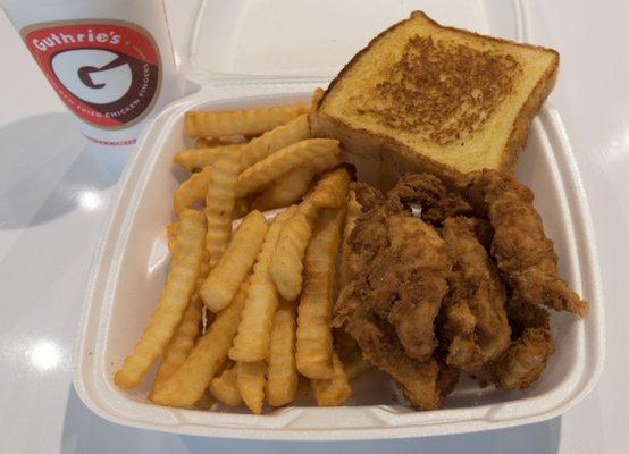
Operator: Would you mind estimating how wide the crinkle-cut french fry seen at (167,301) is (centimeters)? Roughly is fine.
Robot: 1 centimeter
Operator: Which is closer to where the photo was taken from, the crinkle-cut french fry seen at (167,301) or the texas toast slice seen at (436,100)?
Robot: the crinkle-cut french fry
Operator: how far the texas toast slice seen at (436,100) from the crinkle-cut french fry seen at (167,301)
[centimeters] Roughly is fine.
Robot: 15 centimeters
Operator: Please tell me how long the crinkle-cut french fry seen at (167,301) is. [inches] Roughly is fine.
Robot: 3 inches
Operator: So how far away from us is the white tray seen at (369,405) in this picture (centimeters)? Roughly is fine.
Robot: 33 centimeters
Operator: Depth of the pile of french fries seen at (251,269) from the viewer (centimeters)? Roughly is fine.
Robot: 34 centimeters
